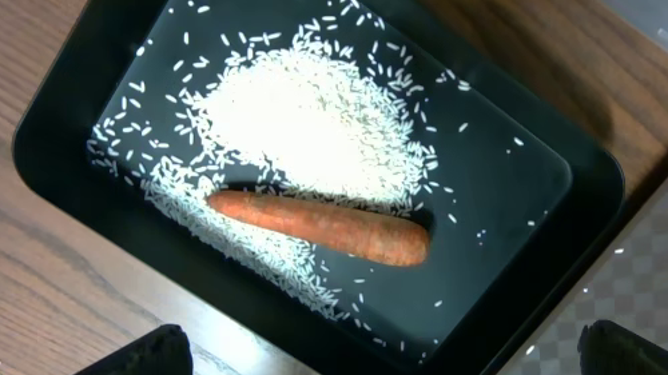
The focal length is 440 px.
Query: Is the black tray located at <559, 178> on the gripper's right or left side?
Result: Right
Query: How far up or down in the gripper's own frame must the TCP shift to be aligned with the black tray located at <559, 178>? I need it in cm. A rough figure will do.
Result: Down: 3 cm
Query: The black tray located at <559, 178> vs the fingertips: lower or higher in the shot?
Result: Higher
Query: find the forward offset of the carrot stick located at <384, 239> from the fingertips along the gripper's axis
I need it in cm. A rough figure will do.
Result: Approx. 13 cm
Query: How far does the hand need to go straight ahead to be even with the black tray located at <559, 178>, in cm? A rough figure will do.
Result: Approx. 16 cm
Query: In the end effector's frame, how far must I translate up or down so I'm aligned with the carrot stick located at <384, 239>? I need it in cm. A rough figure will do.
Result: Down: 6 cm
